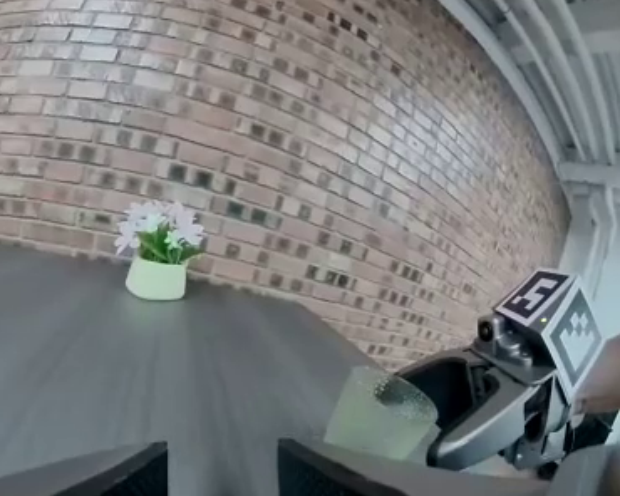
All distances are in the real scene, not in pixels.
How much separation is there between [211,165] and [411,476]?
76.5cm

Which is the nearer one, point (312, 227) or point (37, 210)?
point (37, 210)

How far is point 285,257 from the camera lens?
0.839 metres

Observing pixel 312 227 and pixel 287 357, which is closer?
pixel 287 357

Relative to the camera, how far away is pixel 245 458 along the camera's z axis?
163 mm

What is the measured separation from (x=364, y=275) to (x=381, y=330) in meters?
0.295

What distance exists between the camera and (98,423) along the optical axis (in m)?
0.122

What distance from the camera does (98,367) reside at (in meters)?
0.182

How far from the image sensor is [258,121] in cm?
74.1

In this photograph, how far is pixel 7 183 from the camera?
1.300 ft

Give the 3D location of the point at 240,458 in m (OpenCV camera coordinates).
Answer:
(-0.048, 0.176, 0.161)

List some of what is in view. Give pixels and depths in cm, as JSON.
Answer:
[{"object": "cup", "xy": [379, 413], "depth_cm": 15.1}]

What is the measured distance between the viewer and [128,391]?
17.4cm

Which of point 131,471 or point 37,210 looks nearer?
point 131,471

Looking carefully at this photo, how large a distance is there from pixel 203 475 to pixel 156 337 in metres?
0.228

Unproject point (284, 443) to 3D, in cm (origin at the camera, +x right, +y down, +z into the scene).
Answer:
(-0.6, 8.5, 9.2)

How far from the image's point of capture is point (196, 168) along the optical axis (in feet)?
2.204

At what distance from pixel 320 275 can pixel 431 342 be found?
853mm
